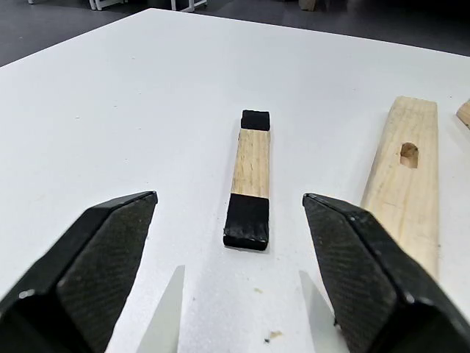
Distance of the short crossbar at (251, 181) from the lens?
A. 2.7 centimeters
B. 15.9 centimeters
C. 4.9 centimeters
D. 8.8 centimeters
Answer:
B. 15.9 centimeters
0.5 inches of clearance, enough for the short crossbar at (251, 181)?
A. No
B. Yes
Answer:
A. No
